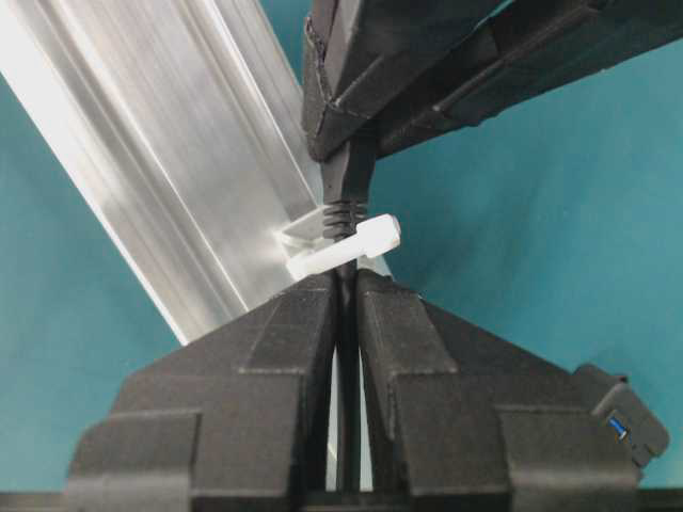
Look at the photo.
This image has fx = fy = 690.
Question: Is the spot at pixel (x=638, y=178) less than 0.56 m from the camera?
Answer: Yes

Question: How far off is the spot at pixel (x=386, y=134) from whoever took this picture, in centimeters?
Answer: 13.6 cm

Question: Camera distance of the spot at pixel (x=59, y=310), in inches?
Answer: 7.6 in

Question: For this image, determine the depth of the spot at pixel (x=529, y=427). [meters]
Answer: 0.083 m

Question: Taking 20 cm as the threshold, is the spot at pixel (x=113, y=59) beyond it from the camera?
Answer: No

